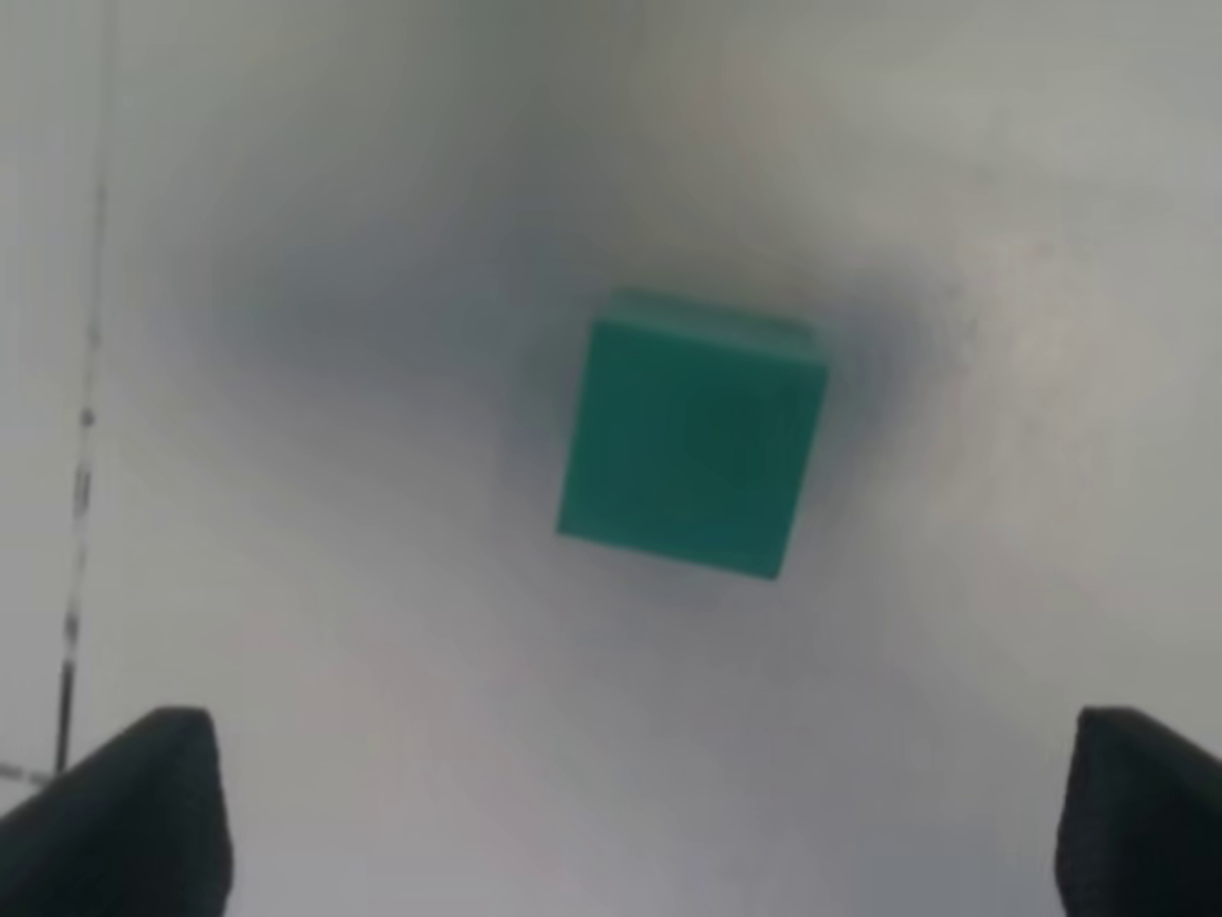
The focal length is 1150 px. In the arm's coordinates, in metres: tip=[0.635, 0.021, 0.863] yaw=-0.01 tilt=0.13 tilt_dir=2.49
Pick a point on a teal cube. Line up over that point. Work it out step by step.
Teal cube: at (701, 396)
Where the gripper would land: (688, 479)
Gap right in the image ~ 0.002 m
Gap up in the image ~ 0.015 m
Image right, in the arm's axes = (cos(yaw), sin(yaw)) = (cos(-0.01), sin(-0.01)) = (1.000, -0.010)
Image up, in the arm's axes = (-sin(yaw), cos(yaw)) = (0.010, 1.000)
Move = gap right * image right + gap up * image up = 0.002 * (1.000, -0.010) + 0.015 * (0.010, 1.000) = (0.002, 0.015) m
New position = tip + move = (0.635, 0.021) + (0.002, 0.015) = (0.637, 0.036) m
Distance to move = sqrt(0.002**2 + 0.015**2) = 0.015 m
Lined up to begin with (within 0.02 m)? 0.015 < 0.02, so yes
